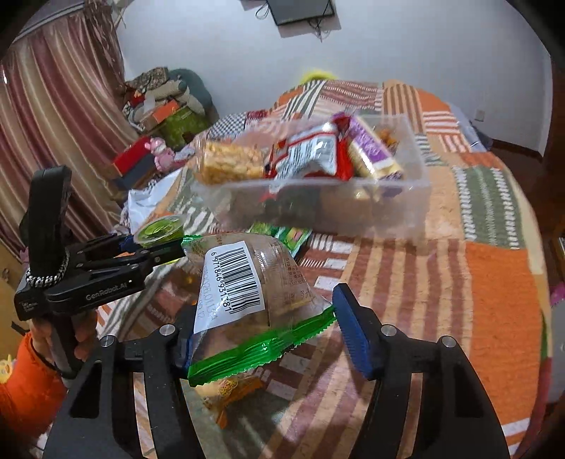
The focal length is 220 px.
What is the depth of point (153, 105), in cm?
130.1
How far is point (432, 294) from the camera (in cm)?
14.3
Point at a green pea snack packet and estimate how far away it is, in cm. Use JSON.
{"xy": [286, 235], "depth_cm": 22.4}
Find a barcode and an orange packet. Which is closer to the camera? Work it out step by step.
Barcode: pixel (247, 286), depth ≈ 8.8 cm
Orange packet: pixel (233, 388), depth ≈ 11.5 cm
Compare the depths: 8.8 < 11.5
Closer: barcode
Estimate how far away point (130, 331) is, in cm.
19.8
